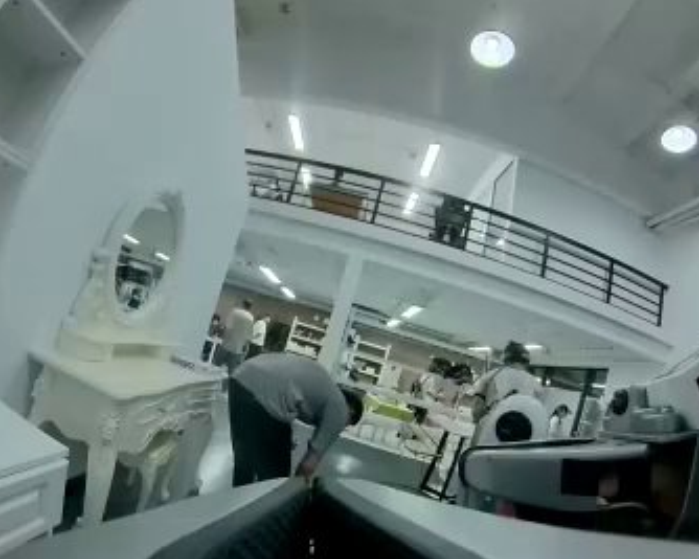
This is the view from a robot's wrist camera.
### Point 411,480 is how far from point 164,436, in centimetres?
~289.5 cm.

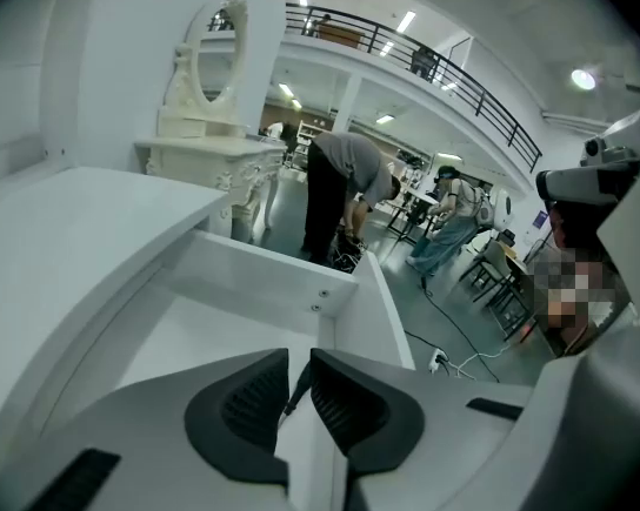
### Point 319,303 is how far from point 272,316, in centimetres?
~6.8 cm.

